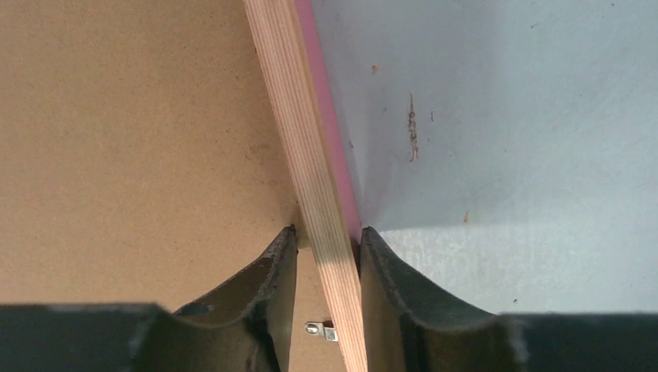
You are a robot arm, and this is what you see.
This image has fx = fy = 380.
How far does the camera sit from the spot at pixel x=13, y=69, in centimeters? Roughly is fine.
Roughly 16 centimeters.

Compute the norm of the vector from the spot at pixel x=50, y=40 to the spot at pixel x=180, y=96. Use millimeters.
The distance is about 56 millimeters.

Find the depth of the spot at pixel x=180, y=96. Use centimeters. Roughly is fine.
Depth: 14 centimeters.

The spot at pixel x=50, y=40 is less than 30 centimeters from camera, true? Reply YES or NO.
YES.

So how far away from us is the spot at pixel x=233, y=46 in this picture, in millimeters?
133 millimeters.

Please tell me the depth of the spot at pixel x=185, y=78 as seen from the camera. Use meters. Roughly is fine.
I'd say 0.14 meters.

